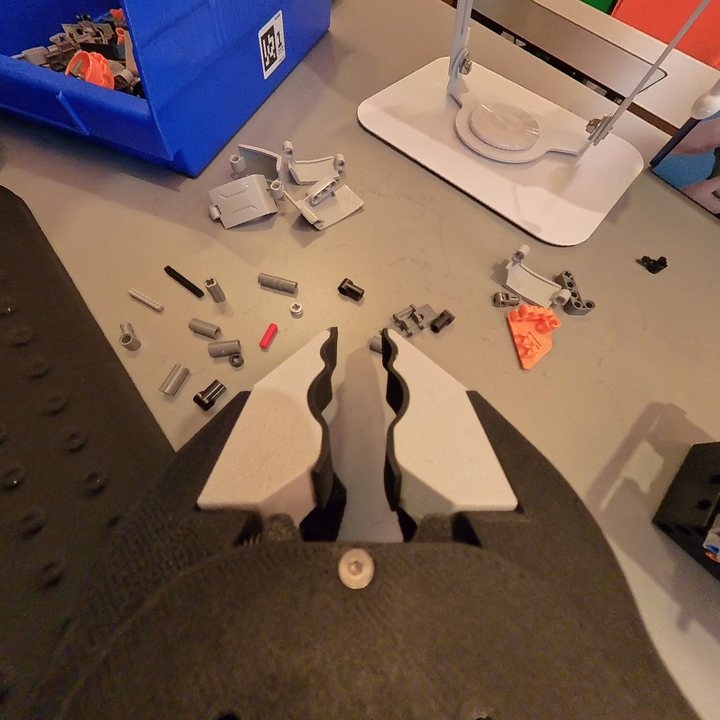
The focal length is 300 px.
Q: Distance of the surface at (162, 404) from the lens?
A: Estimated at 16.1 centimetres.
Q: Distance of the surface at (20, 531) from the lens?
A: Estimated at 11.7 centimetres.
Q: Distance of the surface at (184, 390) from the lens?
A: Estimated at 16.5 centimetres.
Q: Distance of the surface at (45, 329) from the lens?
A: Estimated at 15.4 centimetres.
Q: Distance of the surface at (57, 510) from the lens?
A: Estimated at 12.1 centimetres.
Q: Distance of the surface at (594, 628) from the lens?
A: Estimated at 4.7 centimetres.
